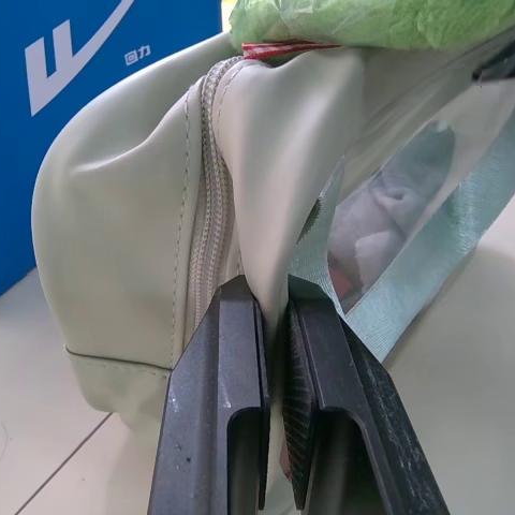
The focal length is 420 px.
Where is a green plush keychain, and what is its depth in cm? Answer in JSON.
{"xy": [390, 24], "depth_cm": 8.1}
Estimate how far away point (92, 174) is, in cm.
11.0
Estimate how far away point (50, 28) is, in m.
0.243
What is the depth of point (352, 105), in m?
0.093
